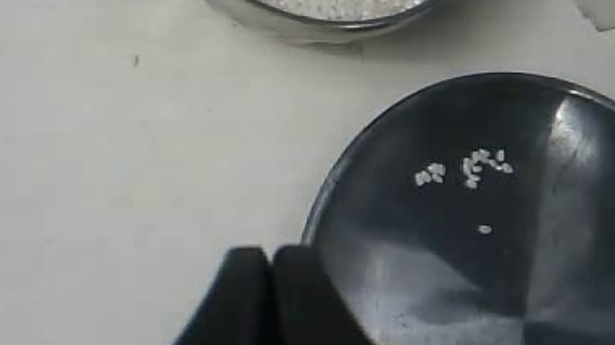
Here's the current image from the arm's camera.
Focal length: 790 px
Query: I'm aiming for the steel bowl @ (325, 31): left or right from here?
1) left
2) right
Result: 2)
Query: what is distance of the steel bowl @ (325, 31) to the camera
1) 14.5 centimeters
2) 27.2 centimeters
Result: 2)
